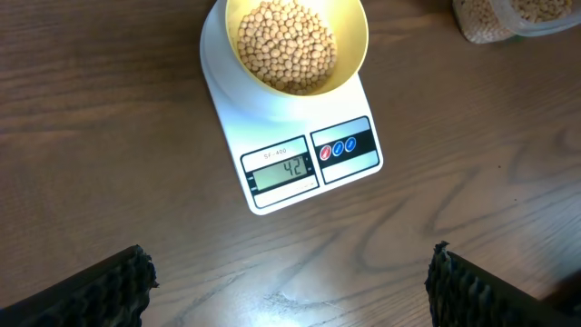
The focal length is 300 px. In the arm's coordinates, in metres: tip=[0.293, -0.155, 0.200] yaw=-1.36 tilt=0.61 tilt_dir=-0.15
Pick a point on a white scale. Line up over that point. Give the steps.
White scale: pixel (303, 142)
Going straight down, the gripper lands at: (242, 219)
Offset right in the picture ≈ 0.056 m
Offset up in the picture ≈ 0.077 m
Picture right, in the arm's axes = (cos(yaw), sin(yaw)) = (cos(-1.36), sin(-1.36)) = (0.209, -0.978)
Picture up, in the arm's axes = (-sin(yaw), cos(yaw)) = (0.978, 0.209)
Move = offset right × picture right + offset up × picture up = 0.056 × (0.209, -0.978) + 0.077 × (0.978, 0.209) = (0.087, -0.039) m
Goal = tip + move = (0.293, -0.155) + (0.087, -0.039) = (0.380, -0.194) m
Distance to move = √(0.087² + (-0.039)²) = 0.095 m
Already lined up (within 0.02 m)? 0.095 ≥ 0.02, so no
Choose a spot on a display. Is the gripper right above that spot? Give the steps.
Display: pixel (285, 171)
Going straight down, the gripper lands at: (242, 219)
Offset right in the picture ≈ 0.039 m
Offset up in the picture ≈ 0.048 m
Picture right, in the arm's axes = (cos(yaw), sin(yaw)) = (cos(-1.36), sin(-1.36)) = (0.209, -0.978)
Picture up, in the arm's axes = (-sin(yaw), cos(yaw)) = (0.978, 0.209)
Move = offset right × picture right + offset up × picture up = 0.039 × (0.209, -0.978) + 0.048 × (0.978, 0.209) = (0.055, -0.028) m
Goal = tip + move = (0.293, -0.155) + (0.055, -0.028) = (0.348, -0.183) m
Distance to move = √(0.055² + (-0.028)²) = 0.062 m
Lined up (within 0.02 m)? 0.062 ≥ 0.02, so no
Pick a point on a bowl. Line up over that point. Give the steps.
Bowl: pixel (351, 21)
Going straight down, the gripper lands at: (242, 219)
Offset right in the picture ≈ 0.085 m
Offset up in the picture ≈ 0.179 m
Picture right, in the arm's axes = (cos(yaw), sin(yaw)) = (cos(-1.36), sin(-1.36)) = (0.209, -0.978)
Picture up, in the arm's axes = (-sin(yaw), cos(yaw)) = (0.978, 0.209)
Move = offset right × picture right + offset up × picture up = 0.085 × (0.209, -0.978) + 0.179 × (0.978, 0.209) = (0.193, -0.046) m
Goal = tip + move = (0.293, -0.155) + (0.193, -0.046) = (0.486, -0.201) m
Distance to move = √(0.193² + (-0.046)²) = 0.198 m
Already lined up (within 0.02 m)? 0.198 ≥ 0.02, so no
